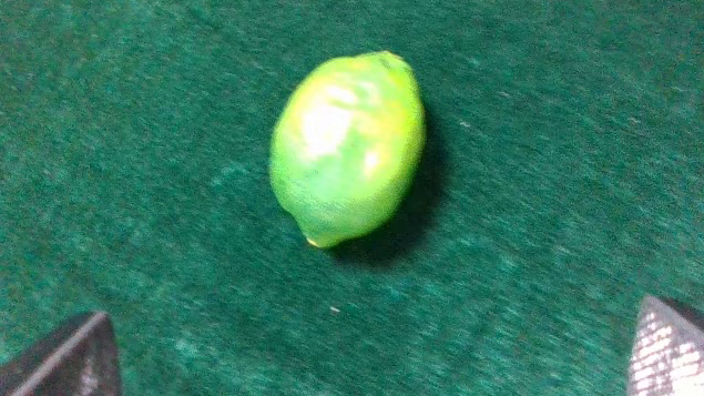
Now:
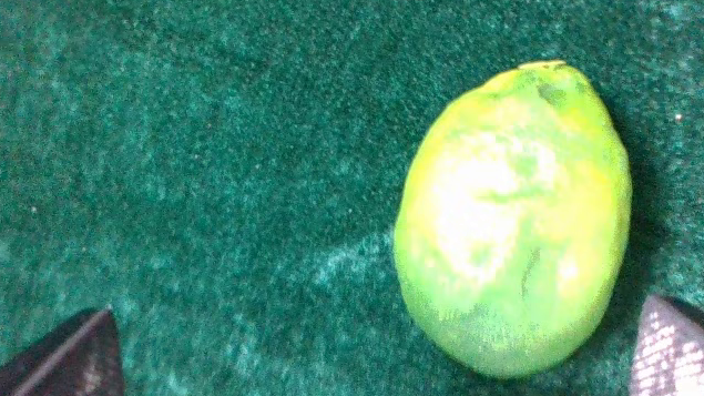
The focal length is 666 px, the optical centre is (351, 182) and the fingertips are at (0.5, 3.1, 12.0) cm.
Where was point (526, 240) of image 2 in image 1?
[352, 133]
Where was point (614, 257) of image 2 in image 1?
[401, 165]
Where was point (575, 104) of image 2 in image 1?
[400, 73]
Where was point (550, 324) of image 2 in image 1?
[356, 191]
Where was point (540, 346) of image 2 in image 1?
[348, 206]
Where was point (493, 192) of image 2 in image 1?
[341, 101]
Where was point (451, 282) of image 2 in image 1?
[304, 150]
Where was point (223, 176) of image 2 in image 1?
[165, 96]
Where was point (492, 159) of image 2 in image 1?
[345, 86]
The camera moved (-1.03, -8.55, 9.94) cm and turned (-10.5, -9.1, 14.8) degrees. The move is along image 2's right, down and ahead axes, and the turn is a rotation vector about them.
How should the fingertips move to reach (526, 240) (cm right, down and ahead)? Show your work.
Match in image 1: (352, 133)
Lens distortion: small
Without the rotation = (352, 133) rotated by (10.5, 9.1, -14.8) degrees = (430, -6)
Disparity in y = -6 − 240 = -246 px
Pixels from centre = -6 − 182 = -188 px
Depth = (focal length × move down − pixels from centre × move ahead) / disparity = (666 × (-8.55) − (-188) × 9.94) / (-246) = (-5694.3 − (-1868.72)) / (-246) = -3825.58 / (-246) = 15.6 cm
Right of the camera = (x − centre x) × depth / focal length = (526 − 351) × 15.6 / 666 = 4.1 cm
Down from the camera = (y − centre y) × depth / focal length = (240 − 182) × 15.6 / 666 = 1.4 cm
Offset = (right, down, depth) − fingertips = (4.1, 1.4, 15.6) − (0.5, 3.1, 12.0) = (3.6, -1.7, 3.6) cm
Between the fingers? no
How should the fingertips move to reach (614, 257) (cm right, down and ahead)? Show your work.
Match in image 1: (401, 165)
Lens distortion: small
Without the rotation = (401, 165) rotated by (10.5, 9.1, -14.8) degrees = (489, 13)
Disparity in y = 13 − 257 = -244 px
Pixels from centre = 13 − 182 = -169 px
Depth = (focal length × move down − pixels from centre × move ahead) / disparity = (666 × (-8.55) − (-169) × 9.94) / (-244) = (-5694.3 − (-1679.86)) / (-244) = -4014.44 / (-244) = 16.5 cm
Right of the camera = (x − centre x) × depth / focal length = (614 − 351) × 16.5 / 666 = 6.5 cm
Down from the camera = (y − centre y) × depth / focal length = (257 − 182) × 16.5 / 666 = 1.9 cm
Offset = (right, down, depth) − fingertips = (6.5, 1.9, 16.5) − (0.5, 3.1, 12.0) = (6.0, -1.2, 4.5) cm
Between the fingers? no
